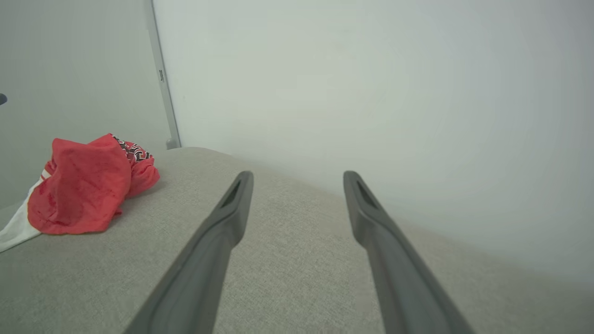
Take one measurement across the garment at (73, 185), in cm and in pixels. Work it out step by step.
Physical size ≈ 13.4 cm
Edges: (65, 139), (83, 233)
Size in the image = √((83 - 65)² + (233 - 139)²) = 96 px
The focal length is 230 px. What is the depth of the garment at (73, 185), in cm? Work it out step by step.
Depth = focal length × physical size / size in the image = 230 × 13.4 / 96 = 32.1 cm
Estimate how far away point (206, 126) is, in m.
0.834
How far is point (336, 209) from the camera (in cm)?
37.6
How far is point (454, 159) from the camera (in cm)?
41.8
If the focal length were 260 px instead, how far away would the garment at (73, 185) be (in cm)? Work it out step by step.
Depth = focal length × physical size / size in the image = 260 × 13.4 / 96 = 36.3 cm
